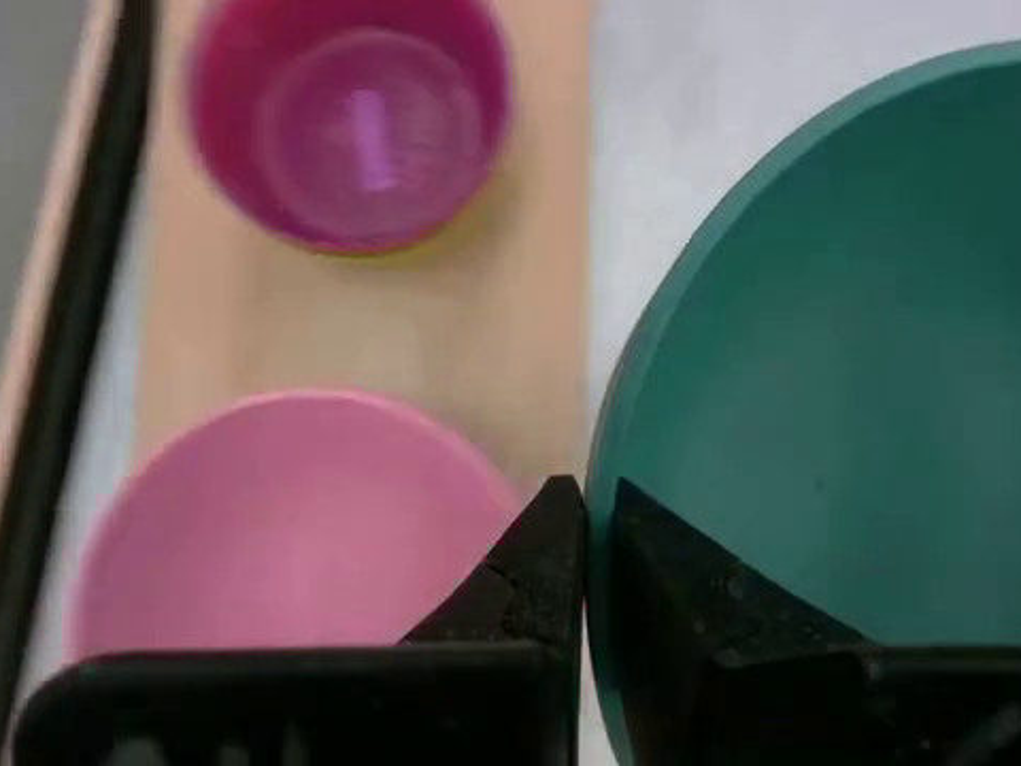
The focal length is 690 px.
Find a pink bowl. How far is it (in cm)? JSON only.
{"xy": [347, 88], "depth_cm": 29.3}
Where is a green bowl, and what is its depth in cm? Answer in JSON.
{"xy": [900, 407], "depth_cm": 14.1}
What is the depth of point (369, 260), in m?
0.308
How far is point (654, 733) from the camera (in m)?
0.074
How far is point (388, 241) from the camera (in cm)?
24.8
